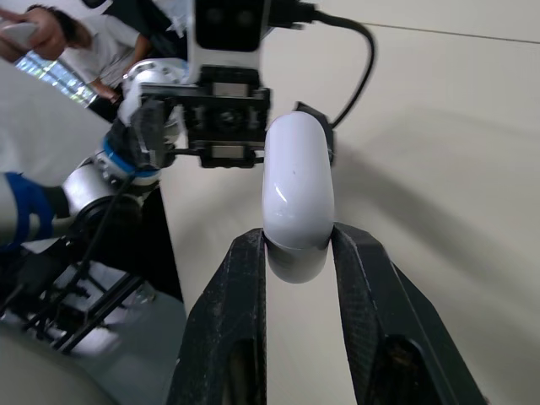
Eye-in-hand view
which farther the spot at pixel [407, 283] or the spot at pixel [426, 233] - the spot at pixel [426, 233]
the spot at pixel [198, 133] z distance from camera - 8 in
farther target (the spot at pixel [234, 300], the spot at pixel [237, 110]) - the spot at pixel [237, 110]
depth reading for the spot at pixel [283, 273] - 4 in
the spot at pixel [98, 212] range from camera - 14 in
